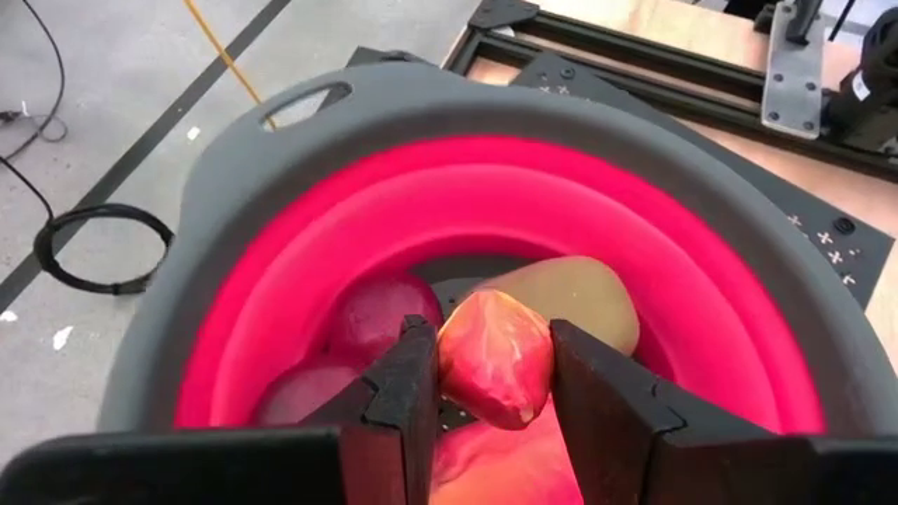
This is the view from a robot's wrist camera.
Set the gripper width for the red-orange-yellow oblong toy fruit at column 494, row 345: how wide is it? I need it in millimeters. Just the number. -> 27
